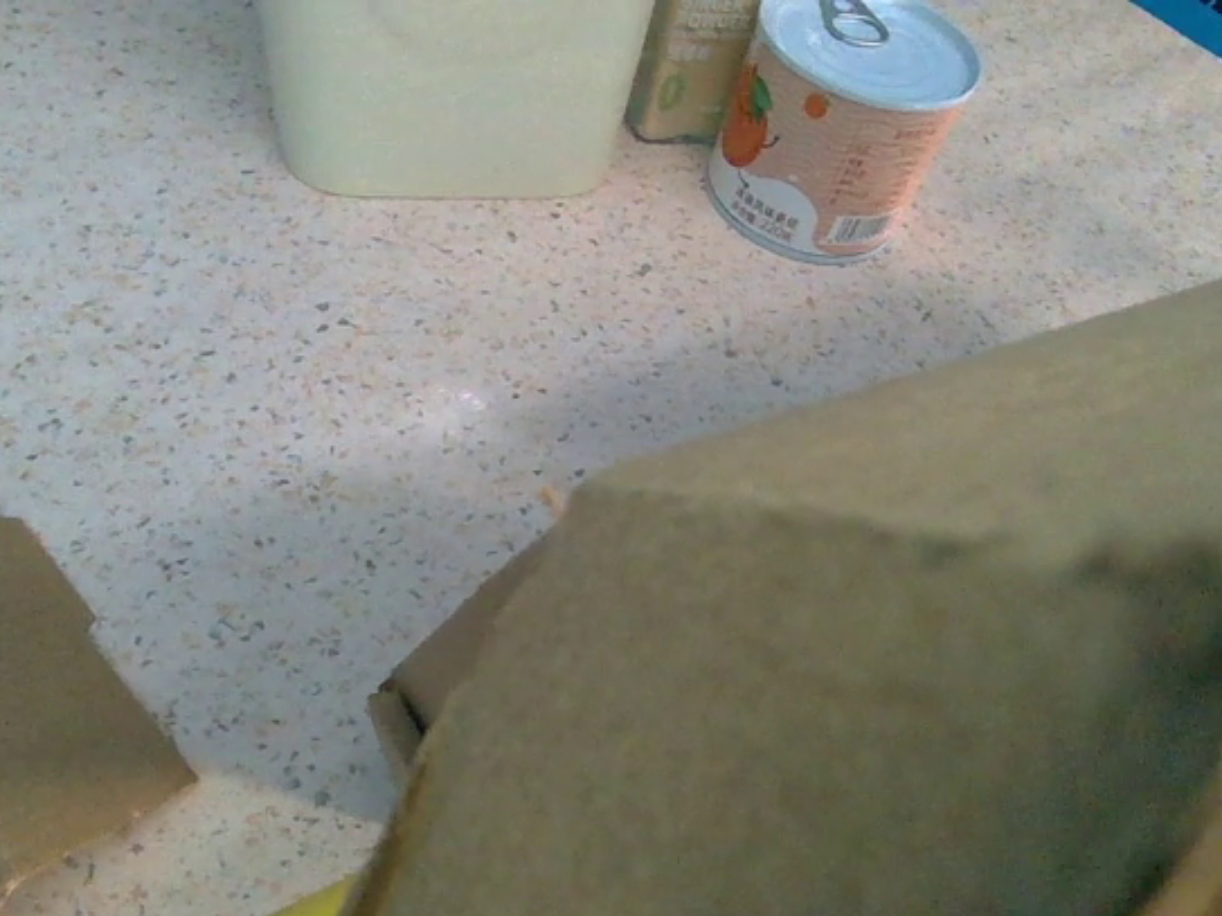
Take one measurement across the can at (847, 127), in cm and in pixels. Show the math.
Actual span ≈ 6.9 cm
Edge pixels: (735, 88), (933, 157)
Apparent span = √((933 − 735)² + (157 − 88)²) = 210 px
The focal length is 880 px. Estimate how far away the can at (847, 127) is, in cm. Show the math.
Distance = focal length × actual span / apparent span = 880 × 6.9 / 210 = 28.9 cm
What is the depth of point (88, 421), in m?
0.23
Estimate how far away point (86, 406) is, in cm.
23.6
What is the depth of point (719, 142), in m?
0.32
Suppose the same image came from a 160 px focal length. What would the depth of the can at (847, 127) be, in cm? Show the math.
Distance = focal length × actual span / apparent span = 160 × 6.9 / 210 = 5.3 cm
